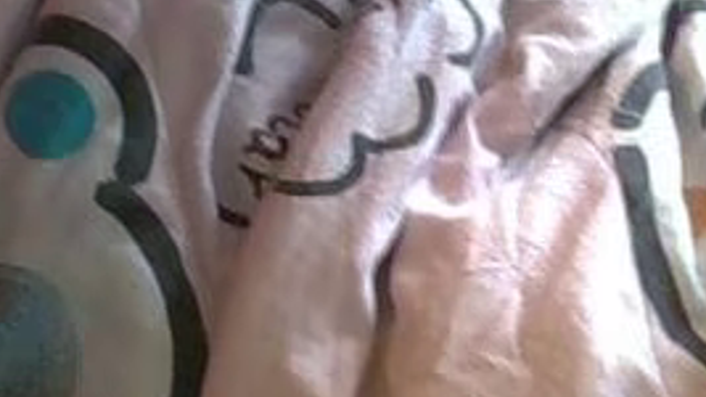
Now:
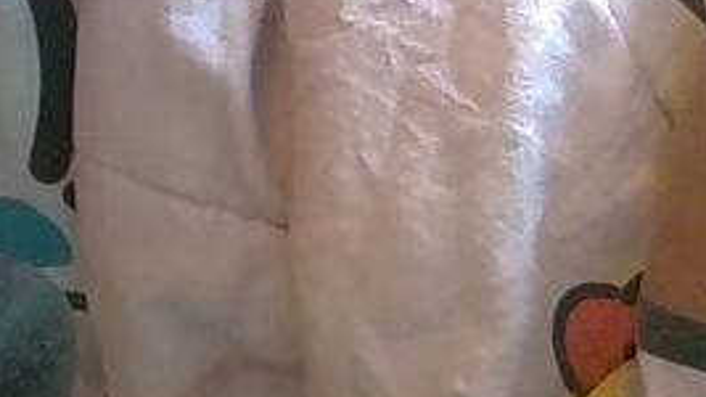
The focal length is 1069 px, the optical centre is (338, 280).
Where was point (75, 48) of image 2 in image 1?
[203, 373]
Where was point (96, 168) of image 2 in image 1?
out of view
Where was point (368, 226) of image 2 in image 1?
out of view
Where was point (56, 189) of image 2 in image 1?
out of view
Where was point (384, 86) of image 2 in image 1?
out of view
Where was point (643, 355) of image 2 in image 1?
out of view
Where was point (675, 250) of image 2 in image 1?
out of view
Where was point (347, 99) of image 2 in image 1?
out of view
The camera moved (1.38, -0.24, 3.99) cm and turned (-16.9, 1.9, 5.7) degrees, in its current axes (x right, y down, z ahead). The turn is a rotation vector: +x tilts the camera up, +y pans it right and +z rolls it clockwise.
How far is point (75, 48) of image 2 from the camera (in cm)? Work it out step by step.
Match in image 1: (203, 373)
Lens distortion: small
With the camera's turn undone = (203, 373) rotated by (16.9, -1.9, -5.7) degrees = (158, 70)
Parallax in x = 158 - 75 = 83 px
Pixels from centre = 158 - 338 = -180 px
Depth = (focal length * move right - pixels from centre * move ahead) / parallax = (1069 * 1.38 - (-180) * 3.99) / 83 = (1475.22 - (-718.2)) / 83 = 2193.42 / 83 = 26.4 cm
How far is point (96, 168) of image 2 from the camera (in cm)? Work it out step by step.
Match in image 1: out of view, so can't triangulate
Estimated depth ~ 26.3 cm
